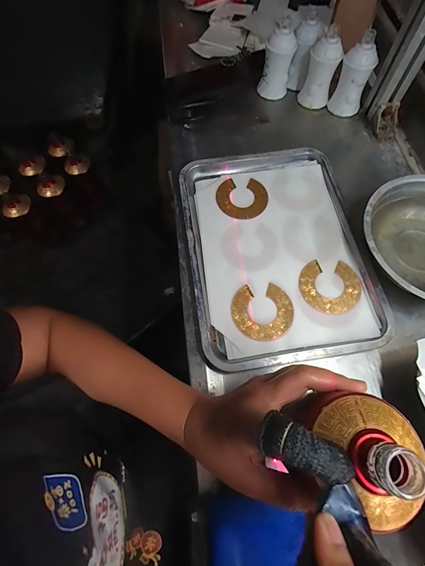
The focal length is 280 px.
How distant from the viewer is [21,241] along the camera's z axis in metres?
0.882

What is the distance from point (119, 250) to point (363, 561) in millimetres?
857

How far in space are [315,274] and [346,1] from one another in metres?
0.484

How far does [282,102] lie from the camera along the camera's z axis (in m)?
0.575

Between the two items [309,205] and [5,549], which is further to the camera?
[309,205]

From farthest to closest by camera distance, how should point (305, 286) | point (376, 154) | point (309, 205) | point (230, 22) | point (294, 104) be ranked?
point (230, 22), point (294, 104), point (376, 154), point (309, 205), point (305, 286)

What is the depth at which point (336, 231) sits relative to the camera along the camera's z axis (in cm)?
43.4

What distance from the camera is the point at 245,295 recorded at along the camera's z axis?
39.5cm

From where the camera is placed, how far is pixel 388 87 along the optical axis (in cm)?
47.7

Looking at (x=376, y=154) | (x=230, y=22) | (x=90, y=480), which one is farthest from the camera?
(x=230, y=22)

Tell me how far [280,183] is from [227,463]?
412 mm

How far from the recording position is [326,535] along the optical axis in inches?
5.68

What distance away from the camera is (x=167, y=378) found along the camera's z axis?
0.299 m

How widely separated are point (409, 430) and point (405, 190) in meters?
0.369

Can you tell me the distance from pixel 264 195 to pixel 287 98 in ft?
0.883

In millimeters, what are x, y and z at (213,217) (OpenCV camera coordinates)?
(2, -104, 444)

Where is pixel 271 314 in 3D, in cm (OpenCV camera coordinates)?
(8.2, 4.3, 38.4)

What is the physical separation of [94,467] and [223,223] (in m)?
0.344

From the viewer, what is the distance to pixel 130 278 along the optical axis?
859 millimetres

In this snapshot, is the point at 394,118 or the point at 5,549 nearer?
the point at 5,549

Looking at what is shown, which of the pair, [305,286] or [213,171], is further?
[213,171]

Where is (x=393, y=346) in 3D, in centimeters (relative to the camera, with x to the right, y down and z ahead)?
(25.0, 8.9, 38.6)

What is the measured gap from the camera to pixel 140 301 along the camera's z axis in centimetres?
83.1
